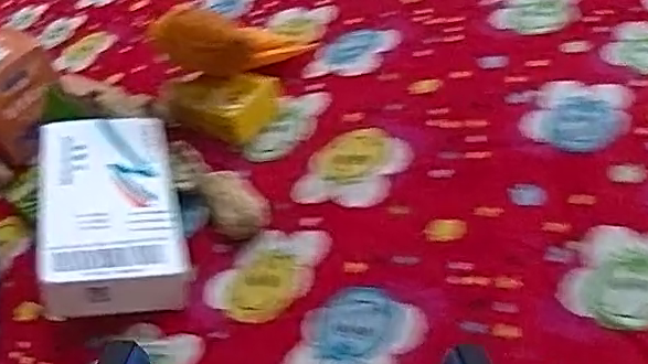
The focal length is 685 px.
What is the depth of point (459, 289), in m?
0.206
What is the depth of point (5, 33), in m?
0.317
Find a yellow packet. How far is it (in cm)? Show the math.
Position in the image: (235, 100)
Edges: (223, 79), (229, 146)
Size in pixels = sqrt((229 - 223)**2 + (146 - 79)**2) = 67 px
Physical size ~ 2.8 cm
Depth = focal length * physical size / size in pixels = 685 * 2.8 / 67 = 28.6 cm
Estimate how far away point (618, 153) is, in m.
0.222
